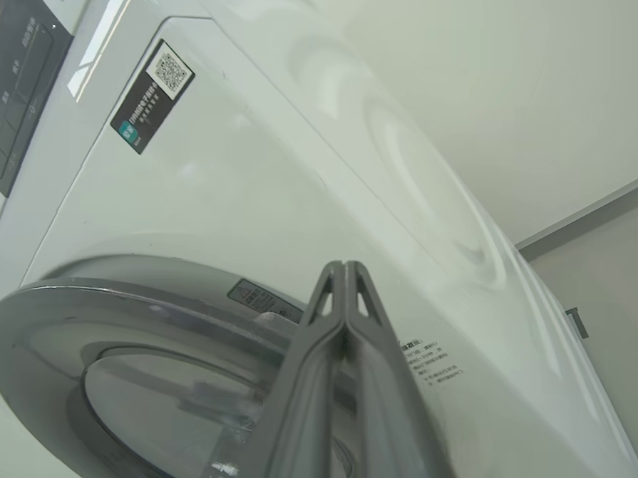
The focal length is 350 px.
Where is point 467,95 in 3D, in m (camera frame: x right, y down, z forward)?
(0.261, -0.254, 0.607)

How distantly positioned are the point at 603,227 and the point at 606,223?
12 millimetres

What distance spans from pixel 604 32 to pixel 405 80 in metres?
0.311

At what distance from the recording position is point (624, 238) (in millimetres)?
713

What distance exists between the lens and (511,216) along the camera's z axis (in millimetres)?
715

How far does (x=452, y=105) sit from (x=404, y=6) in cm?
18.2

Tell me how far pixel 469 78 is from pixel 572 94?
173mm

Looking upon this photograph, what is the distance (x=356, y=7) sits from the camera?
574 millimetres

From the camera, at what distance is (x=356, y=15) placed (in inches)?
22.83

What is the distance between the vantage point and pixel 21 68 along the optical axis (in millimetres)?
187

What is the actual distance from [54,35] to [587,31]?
2.251 feet

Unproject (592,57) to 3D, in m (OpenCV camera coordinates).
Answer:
(0.438, -0.292, 0.533)

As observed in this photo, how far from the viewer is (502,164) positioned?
2.164 ft

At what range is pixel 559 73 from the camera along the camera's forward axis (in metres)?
0.556

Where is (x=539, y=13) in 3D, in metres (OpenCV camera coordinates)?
(0.341, -0.350, 0.520)

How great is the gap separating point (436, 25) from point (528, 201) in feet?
1.243

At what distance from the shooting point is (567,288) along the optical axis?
71.5cm

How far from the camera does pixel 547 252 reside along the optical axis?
2.461ft
